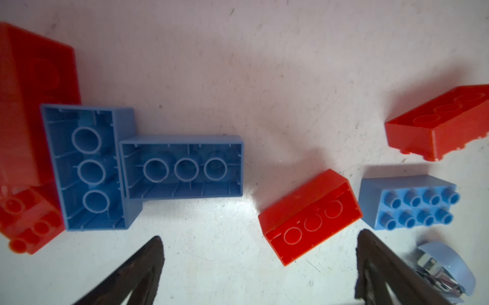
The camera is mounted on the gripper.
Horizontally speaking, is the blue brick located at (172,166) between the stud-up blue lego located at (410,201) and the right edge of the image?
no
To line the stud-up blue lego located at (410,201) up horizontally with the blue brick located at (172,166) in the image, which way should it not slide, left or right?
right
